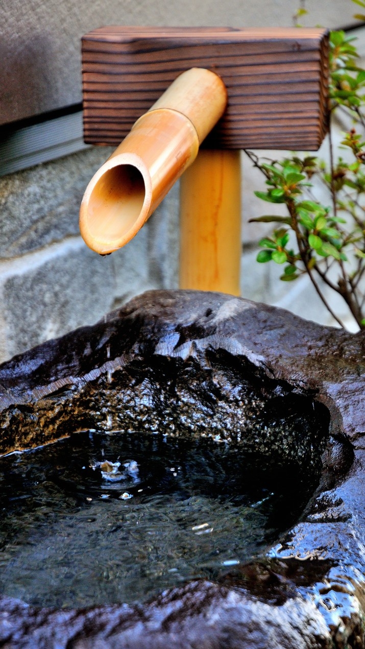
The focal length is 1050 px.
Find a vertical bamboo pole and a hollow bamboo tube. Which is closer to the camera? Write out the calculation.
Vertical bamboo pole: pixel (211, 222), depth ~ 102.3 cm
Hollow bamboo tube: pixel (150, 160), depth ~ 81.2 cm
Comparison: 81.2 < 102.3
Closer to the camera: hollow bamboo tube
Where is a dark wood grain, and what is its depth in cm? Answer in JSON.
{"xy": [236, 55], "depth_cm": 93.8}
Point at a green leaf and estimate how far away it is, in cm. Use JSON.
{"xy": [271, 219], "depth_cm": 106.6}
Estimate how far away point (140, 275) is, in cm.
131.1
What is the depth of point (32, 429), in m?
0.881
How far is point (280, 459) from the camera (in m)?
0.853
